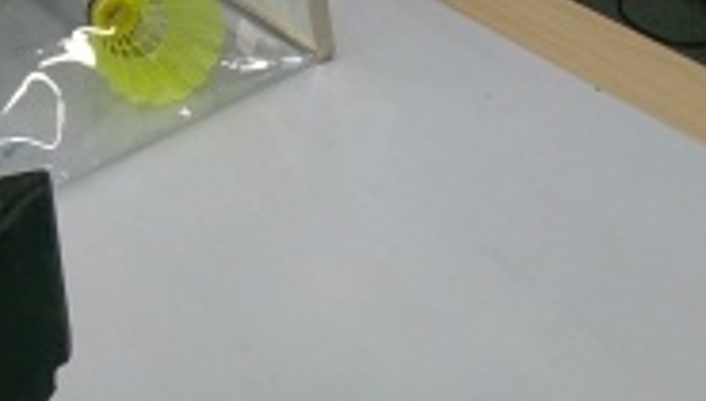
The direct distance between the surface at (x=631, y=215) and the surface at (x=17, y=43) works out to 32 centimetres.
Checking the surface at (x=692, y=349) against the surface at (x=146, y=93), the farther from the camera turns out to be the surface at (x=146, y=93).
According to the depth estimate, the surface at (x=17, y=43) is 43 centimetres from the camera.
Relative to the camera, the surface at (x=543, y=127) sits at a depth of 40 centimetres.
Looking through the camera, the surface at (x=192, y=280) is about 33 centimetres away.
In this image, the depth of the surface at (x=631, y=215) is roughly 36 centimetres.
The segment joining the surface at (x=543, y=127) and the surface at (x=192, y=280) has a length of 19 centimetres.
